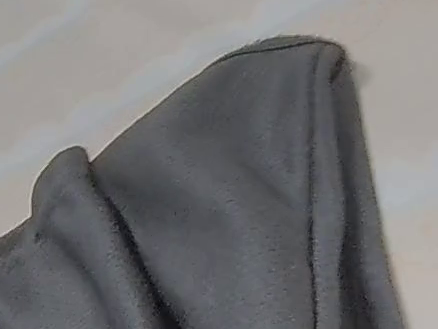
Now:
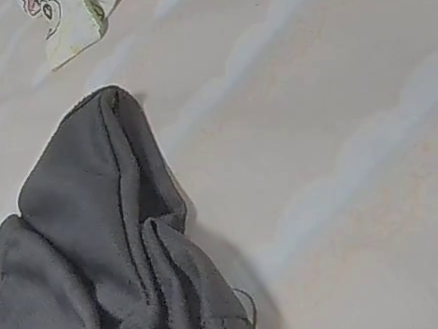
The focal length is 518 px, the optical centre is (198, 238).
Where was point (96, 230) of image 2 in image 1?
[248, 306]
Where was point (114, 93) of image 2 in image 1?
[335, 58]
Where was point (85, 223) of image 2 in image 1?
[230, 280]
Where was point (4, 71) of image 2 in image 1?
out of view
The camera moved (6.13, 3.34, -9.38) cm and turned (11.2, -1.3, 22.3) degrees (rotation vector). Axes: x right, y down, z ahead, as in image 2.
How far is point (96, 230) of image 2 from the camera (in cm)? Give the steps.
In image 1: (248, 306)
Lens distortion: small
With the camera's turn undone = (248, 306) rotated by (-11.2, 1.3, -22.3) degrees = (305, 383)
Shift in x = 305 - 96 = 209 px
Pixels from centre = 305 - 198 = 107 px
Depth = (focal length × move right - pixels from centre × move ahead) / shift = (518 × 6.13 - 107 × (-9.38)) / 209 = (3175.34 - (-1003.66)) / 209 = 4179 / 209 = 20.0 cm
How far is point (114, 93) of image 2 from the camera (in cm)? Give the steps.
In image 1: (335, 58)
Lens distortion: too large to triangulate
Depth ≈ 23.3 cm
